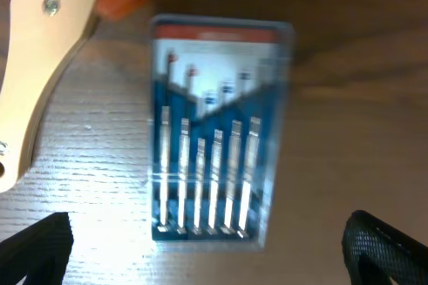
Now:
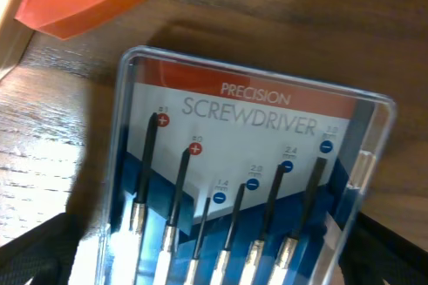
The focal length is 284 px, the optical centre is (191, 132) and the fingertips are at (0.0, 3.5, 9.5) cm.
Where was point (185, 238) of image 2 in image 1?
[194, 125]
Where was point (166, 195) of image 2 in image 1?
[180, 102]
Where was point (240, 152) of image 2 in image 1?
[216, 71]
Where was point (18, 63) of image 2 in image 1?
[89, 37]
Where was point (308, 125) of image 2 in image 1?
[250, 50]
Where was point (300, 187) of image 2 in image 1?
[252, 87]
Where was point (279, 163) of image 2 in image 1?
[239, 74]
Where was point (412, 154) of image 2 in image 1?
[314, 61]
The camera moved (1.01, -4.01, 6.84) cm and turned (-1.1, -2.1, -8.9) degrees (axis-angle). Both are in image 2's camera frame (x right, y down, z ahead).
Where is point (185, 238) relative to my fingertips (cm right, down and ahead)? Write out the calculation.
In image 1: (194, 125)
Lens distortion: small
Without the rotation = (194, 125) rotated by (1.1, 2.1, 8.9) degrees = (206, 121)
Disparity in y = 121 - 238 = -117 px
Pixels from centre = 121 - 132 = -11 px
Depth = (focal length × move down - pixels from centre × move ahead) / disparity = (284 × (-4.01) - (-11) × 6.84) / (-117) = (-1138.84 - (-75.24)) / (-117) = -1063.6 / (-117) = 9.1 cm
Right of the camera = (x - centre x) × depth / focal length = (185 - 191) × 9.1 / 284 = -0.2 cm
Down from the camera = (y - centre y) × depth / focal length = (238 - 132) × 9.1 / 284 = 3.4 cm
Offset = (right, down, depth) - fingertips = (-0.2, 3.4, 9.1) - (0.0, 3.5, 9.5) = (-0.2, -0.1, -0.4) cm
Between the fingers? yes
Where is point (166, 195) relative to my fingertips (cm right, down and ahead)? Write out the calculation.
In image 1: (180, 102)
Lens distortion: small
Without the rotation = (180, 102) rotated by (1.1, 2.1, 8.9) degrees = (196, 96)
Disparity in y = 96 - 195 = -99 px
Pixels from centre = 96 - 132 = -36 px
Depth = (focal length × move down - pixels from centre × move ahead) / disparity = (284 × (-4.01) - (-36) × 6.84) / (-99) = (-1138.84 - (-246.24)) / (-99) = -892.6 / (-99) = 9.0 cm
Right of the camera = (x - centre x) × depth / focal length = (166 - 191) × 9.0 / 284 = -0.8 cm
Down from the camera = (y - centre y) × depth / focal length = (195 - 132) × 9.0 / 284 = 2.0 cm
Offset = (right, down, depth) - fingertips = (-0.8, 2.0, 9.0) - (0.0, 3.5, 9.5) = (-0.8, -1.5, -0.5) cm
Between the fingers? maybe
